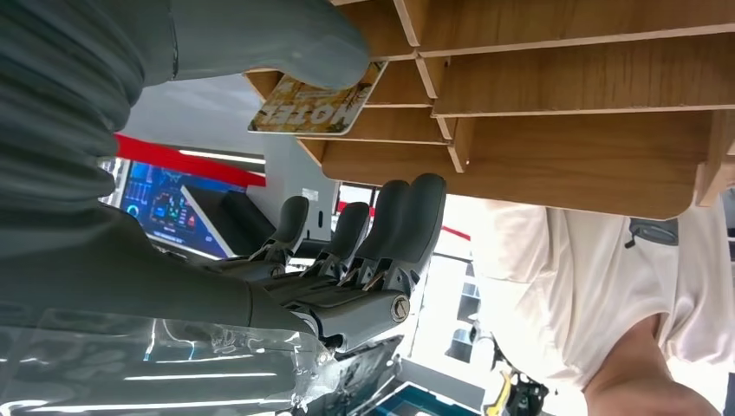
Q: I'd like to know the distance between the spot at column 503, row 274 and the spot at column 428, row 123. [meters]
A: About 0.365 m.
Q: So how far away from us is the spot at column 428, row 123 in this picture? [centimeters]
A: About 20.2 cm.
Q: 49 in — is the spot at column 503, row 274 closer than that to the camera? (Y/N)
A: Y.
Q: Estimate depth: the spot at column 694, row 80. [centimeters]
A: About 12.5 cm.
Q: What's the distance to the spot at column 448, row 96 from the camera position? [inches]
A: About 6.7 in.
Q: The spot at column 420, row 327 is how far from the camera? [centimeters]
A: About 409.8 cm.
